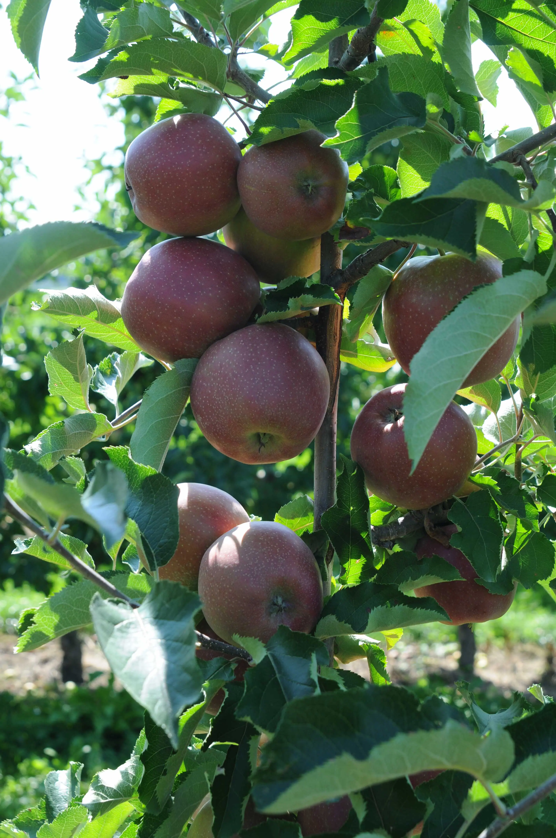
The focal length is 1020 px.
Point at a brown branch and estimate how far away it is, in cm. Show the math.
Location: (101, 580)
Edges: (4, 508), (249, 660)
Size in pixels = sqrt((249 - 4)**2 + (660 - 508)**2) = 288 px
Real size ~ 13.8 cm
Distance from the camera = focal length * real size / size in pixels = 1020 * 13.8 / 288 = 48.9 cm
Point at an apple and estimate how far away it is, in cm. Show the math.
Location: (261, 395)
Edges: (216, 447), (304, 339)
Size in pixels = sqrt((304 - 216)**2 + (447 - 339)**2) = 139 px
Real size ~ 8.3 cm
Distance from the camera = focal length * real size / size in pixels = 1020 * 8.3 / 139 = 60.9 cm
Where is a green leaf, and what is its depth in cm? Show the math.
Location: (366, 748)
Edges: (263, 757), (509, 735)
Size in pixels = sqrt((509 - 263)**2 + (757 - 735)**2) = 247 px
Real size ~ 10.2 cm
Distance from the camera = focal length * real size / size in pixels = 1020 * 10.2 / 247 = 42.1 cm
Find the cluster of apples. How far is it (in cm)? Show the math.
Location: (451, 432)
Edges: (426, 256), (454, 623)
Size in pixels = sqrt((454 - 426)**2 + (623 - 256)**2) = 368 px
Real size ~ 23.2 cm
Distance from the camera = focal length * real size / size in pixels = 1020 * 23.2 / 368 = 64.3 cm
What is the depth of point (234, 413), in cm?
60.4
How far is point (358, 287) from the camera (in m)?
0.629
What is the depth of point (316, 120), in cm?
55.7
